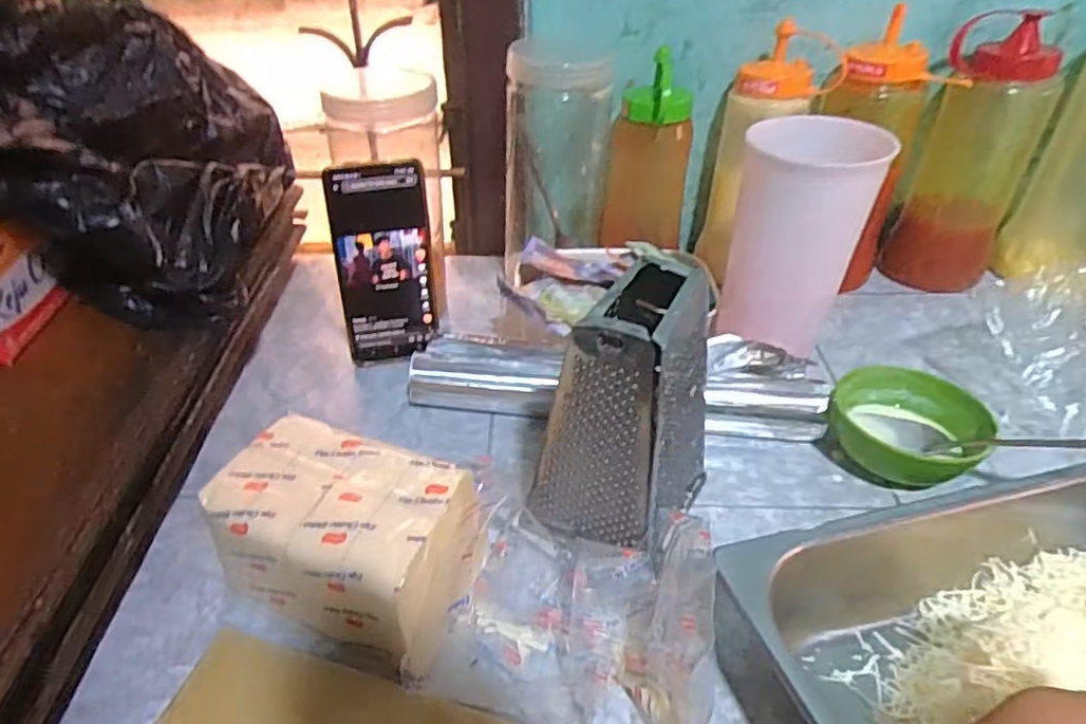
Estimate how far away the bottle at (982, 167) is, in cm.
59.1
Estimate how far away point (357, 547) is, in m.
0.35
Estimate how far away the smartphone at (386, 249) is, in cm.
53.5
